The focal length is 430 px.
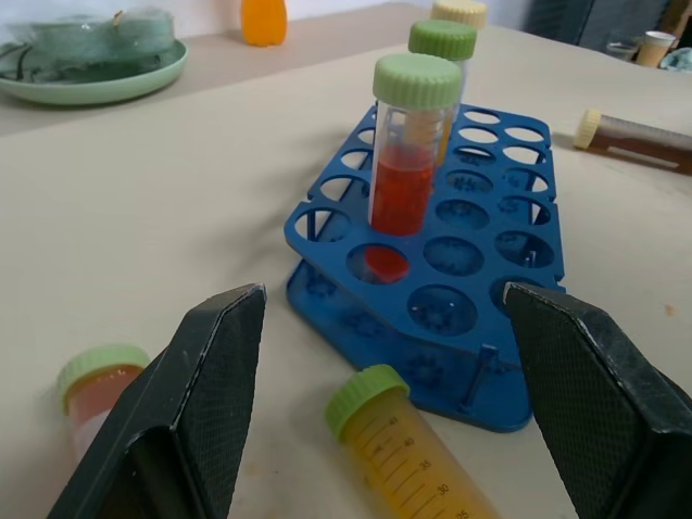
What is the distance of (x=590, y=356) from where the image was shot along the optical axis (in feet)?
0.222

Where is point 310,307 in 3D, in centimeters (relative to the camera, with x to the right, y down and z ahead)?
(-1.8, 2.4, 21.3)

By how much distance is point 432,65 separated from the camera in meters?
0.162

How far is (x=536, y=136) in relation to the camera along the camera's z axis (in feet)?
1.124

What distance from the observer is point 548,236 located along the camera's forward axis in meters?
0.197

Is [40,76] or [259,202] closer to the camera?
[259,202]

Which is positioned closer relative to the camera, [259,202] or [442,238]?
[442,238]

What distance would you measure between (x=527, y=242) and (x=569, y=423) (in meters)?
0.138

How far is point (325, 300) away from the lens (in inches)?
8.39

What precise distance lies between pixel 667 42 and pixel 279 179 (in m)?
1.119

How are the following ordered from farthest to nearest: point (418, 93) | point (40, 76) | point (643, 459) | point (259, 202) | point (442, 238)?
point (40, 76)
point (259, 202)
point (442, 238)
point (418, 93)
point (643, 459)

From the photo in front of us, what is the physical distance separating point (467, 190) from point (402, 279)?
83 mm

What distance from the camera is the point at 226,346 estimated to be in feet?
0.248

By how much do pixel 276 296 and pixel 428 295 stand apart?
92 millimetres

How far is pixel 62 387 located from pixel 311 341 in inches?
4.10

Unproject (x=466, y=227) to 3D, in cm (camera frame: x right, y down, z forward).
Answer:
(5.9, -1.6, 20.9)

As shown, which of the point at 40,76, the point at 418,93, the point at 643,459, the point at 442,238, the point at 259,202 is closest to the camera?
the point at 643,459

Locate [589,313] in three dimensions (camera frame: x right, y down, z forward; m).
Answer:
(0.043, 0.009, 0.074)

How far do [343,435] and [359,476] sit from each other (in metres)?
0.015

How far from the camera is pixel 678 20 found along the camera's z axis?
3.637ft

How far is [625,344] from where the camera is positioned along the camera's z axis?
6.8 centimetres

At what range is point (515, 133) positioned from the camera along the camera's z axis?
0.339 m

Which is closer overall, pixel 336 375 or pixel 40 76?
pixel 336 375
